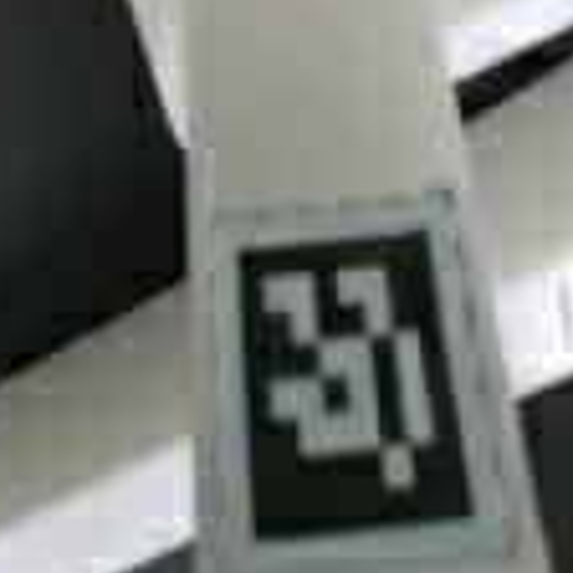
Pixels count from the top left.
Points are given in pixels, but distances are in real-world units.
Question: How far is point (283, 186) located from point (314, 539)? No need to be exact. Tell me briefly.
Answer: Looks like 25mm.

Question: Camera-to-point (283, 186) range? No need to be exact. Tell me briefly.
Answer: Roughly 88mm.

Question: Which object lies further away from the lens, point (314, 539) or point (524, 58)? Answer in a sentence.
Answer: Point (524, 58) sits farther back.

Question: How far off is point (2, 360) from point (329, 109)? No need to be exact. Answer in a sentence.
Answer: The distance is about 148mm.

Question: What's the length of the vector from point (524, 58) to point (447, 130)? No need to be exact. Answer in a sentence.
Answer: It's about 93mm.

